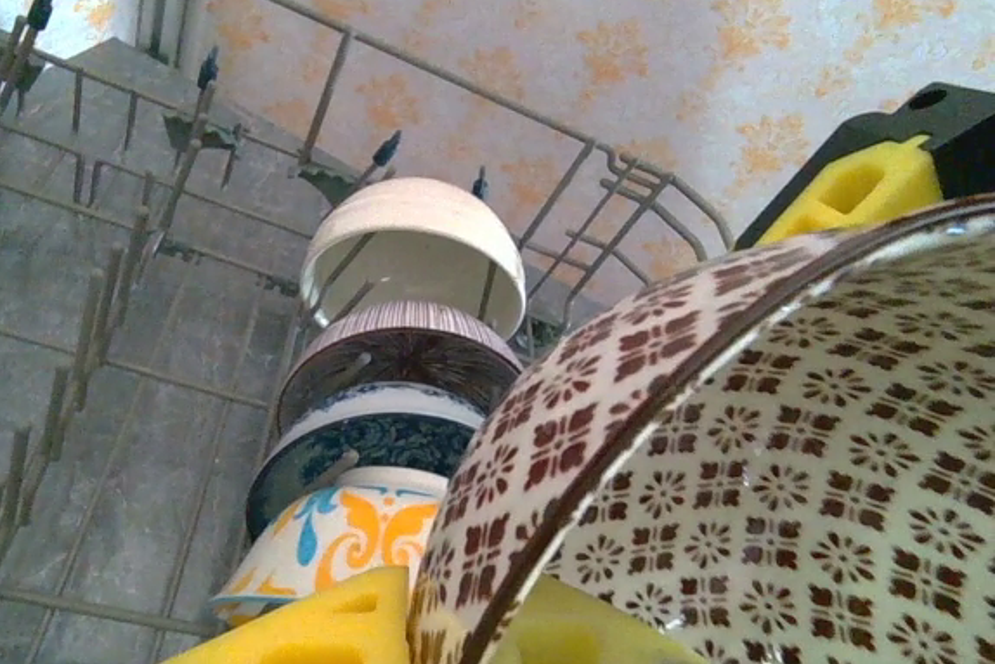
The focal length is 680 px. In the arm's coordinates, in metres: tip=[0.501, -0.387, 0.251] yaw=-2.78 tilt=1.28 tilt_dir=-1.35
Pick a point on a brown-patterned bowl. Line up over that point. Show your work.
Brown-patterned bowl: pixel (749, 458)
Spot straight below the gripper: (440, 592)
Error right in the image ≈ 0.062 m
Error up in the image ≈ 0.034 m
Image right, in the arm's axes = (cos(yaw), sin(yaw)) = (cos(-2.78), sin(-2.78)) = (-0.935, -0.354)
Image up, in the arm's axes = (-sin(yaw), cos(yaw)) = (0.354, -0.935)
Move = error right · image right + error up · image up = 0.062 · (-0.935, -0.354) + 0.034 · (0.354, -0.935) = (-0.046, -0.054) m
New position = tip + move = (0.501, -0.387) + (-0.046, -0.054) = (0.455, -0.441) m
Length of the move = √((-0.046)² + (-0.054)²) = 0.071 m
Lined up before the move (within 0.02 m)? 0.071 ≥ 0.02, so no
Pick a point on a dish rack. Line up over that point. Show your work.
Dish rack: pixel (14, 267)
Spot straight below the gripper: (440, 592)
Error right in the image ≈ -0.157 m
Error up in the image ≈ 0.246 m
Image right, in the arm's axes = (cos(yaw), sin(yaw)) = (cos(-2.78), sin(-2.78)) = (-0.935, -0.354)
Image up, in the arm's axes = (-sin(yaw), cos(yaw)) = (0.354, -0.935)
Move = error right · image right + error up · image up = -0.157 · (-0.935, -0.354) + 0.246 · (0.354, -0.935) = (0.234, -0.174) m
New position = tip + move = (0.501, -0.387) + (0.234, -0.174) = (0.735, -0.561) m
Length of the move = √(0.234² + (-0.174)²) = 0.292 m
Lined up before the move (within 0.02 m)? 0.292 ≥ 0.02, so no
